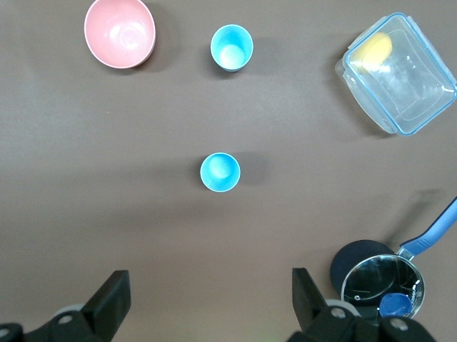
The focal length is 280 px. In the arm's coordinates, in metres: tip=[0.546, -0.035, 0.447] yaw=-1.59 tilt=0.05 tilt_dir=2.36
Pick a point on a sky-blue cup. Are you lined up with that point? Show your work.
Sky-blue cup: pixel (219, 170)
Where the gripper would land: (230, 168)
Offset right in the image: about -0.025 m
Offset up in the image: about -0.005 m
Image right, in the arm's axes = (cos(yaw), sin(yaw)) = (cos(-1.59), sin(-1.59)) = (-0.019, -1.000)
Image up, in the arm's axes = (-sin(yaw), cos(yaw)) = (1.000, -0.019)
Move = offset right * image right + offset up * image up = -0.025 * (-0.019, -1.000) + (-0.005) * (1.000, -0.019) = (-0.005, 0.025) m
New position = tip + move = (0.546, -0.035) + (-0.005, 0.025) = (0.541, -0.010) m
Distance to move = sqrt((-0.005)^2 + 0.025^2) = 0.025 m
Lined up (within 0.02 m)? 0.025 >= 0.02, so no
